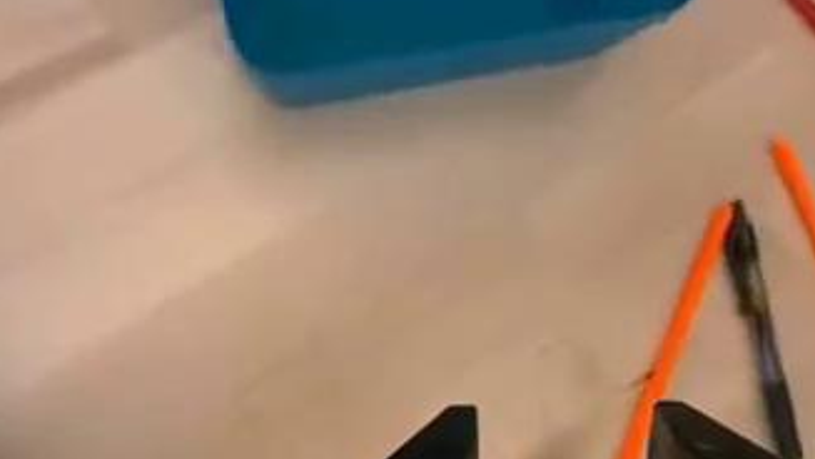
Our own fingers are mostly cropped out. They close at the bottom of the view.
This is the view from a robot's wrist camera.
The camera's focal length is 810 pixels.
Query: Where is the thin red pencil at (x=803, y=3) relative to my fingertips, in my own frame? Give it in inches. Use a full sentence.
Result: It's 6.1 inches to the right, 2.2 inches up and 13.0 inches forward.
